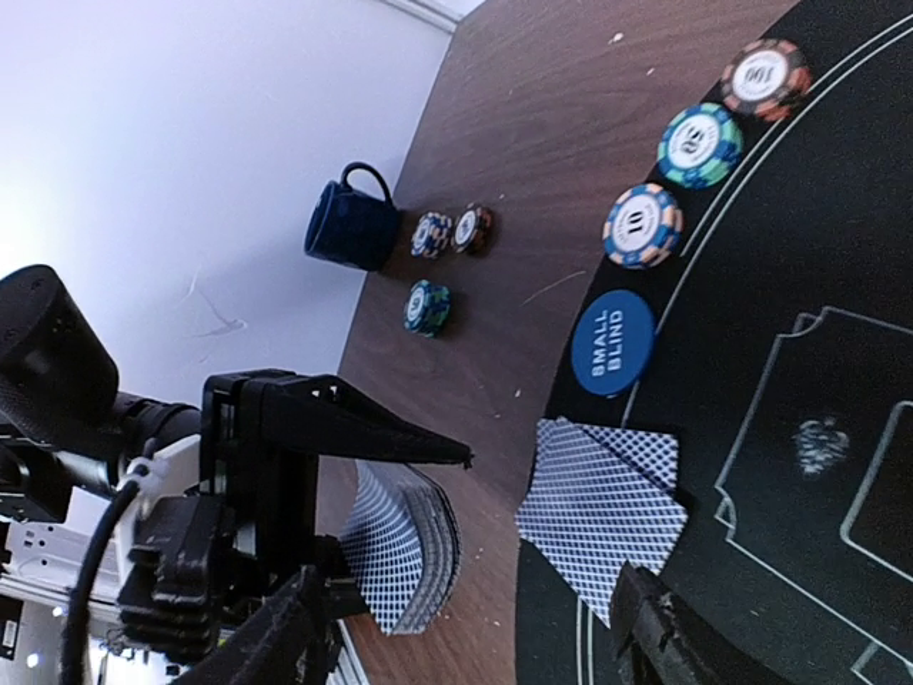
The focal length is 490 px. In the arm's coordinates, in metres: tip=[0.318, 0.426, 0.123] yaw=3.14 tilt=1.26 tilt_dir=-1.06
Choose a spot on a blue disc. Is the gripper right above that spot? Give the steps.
Blue disc: at (614, 334)
Going straight down, the gripper lands at: (721, 576)
Gap right in the picture ≈ -0.024 m
Gap up in the picture ≈ 0.110 m
Picture right, in the arm's axes = (cos(yaw), sin(yaw)) = (cos(3.14), sin(3.14)) = (-1.000, 0.002)
Picture up, in the arm's axes = (-sin(yaw), cos(yaw)) = (-0.002, -1.000)
Move = gap right × picture right + gap up × picture up = -0.024 × (-1.000, 0.002) + 0.110 × (-0.002, -1.000) = (0.024, -0.110) m
Target = tip + move = (0.318, 0.426) + (0.024, -0.110) = (0.342, 0.316) m
Distance to move = √(0.024² + (-0.110)²) = 0.113 m
Lined up (within 0.02 m)? 0.113 ≥ 0.02, so no
